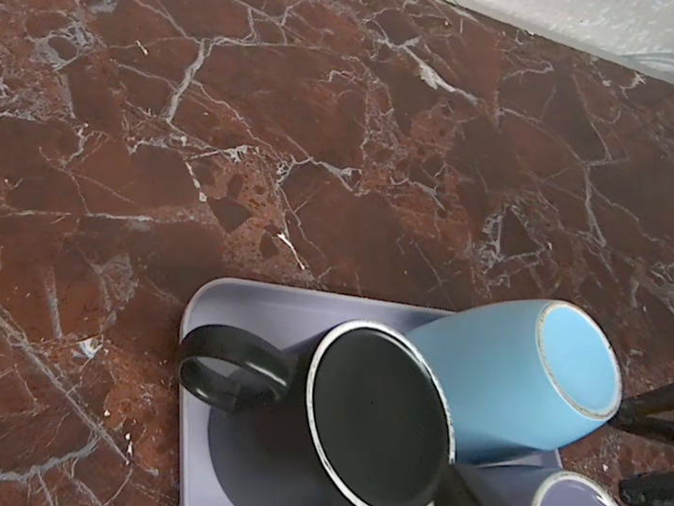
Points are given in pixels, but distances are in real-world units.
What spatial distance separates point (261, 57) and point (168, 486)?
296 millimetres

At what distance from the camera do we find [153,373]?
359 millimetres

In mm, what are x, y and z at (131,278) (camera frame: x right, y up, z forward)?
(-121, -15, 367)

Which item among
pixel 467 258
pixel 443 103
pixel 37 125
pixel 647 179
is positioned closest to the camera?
pixel 37 125

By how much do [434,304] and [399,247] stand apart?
0.141 ft

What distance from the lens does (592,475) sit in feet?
1.75

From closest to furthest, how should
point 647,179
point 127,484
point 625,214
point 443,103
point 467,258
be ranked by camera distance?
point 127,484, point 467,258, point 443,103, point 625,214, point 647,179

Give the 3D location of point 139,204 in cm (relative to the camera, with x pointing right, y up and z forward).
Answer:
(-12.3, 2.7, 38.6)

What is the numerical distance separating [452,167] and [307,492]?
13.09 inches

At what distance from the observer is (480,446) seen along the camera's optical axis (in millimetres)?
418

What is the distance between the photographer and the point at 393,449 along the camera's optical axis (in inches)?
12.38

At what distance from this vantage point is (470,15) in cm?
68.0

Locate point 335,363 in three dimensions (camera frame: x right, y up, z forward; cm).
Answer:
(-0.4, -4.5, 31.0)

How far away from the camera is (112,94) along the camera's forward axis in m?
0.40

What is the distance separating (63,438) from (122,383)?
0.134 feet

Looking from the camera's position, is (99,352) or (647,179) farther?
(647,179)

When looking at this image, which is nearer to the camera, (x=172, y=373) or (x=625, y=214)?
(x=172, y=373)

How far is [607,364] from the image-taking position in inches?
16.10

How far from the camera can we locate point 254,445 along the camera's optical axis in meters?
0.33

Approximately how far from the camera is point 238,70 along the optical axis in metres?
0.47

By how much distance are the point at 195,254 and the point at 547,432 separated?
0.685ft

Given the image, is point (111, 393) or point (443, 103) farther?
point (443, 103)

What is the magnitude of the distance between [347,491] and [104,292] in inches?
6.35
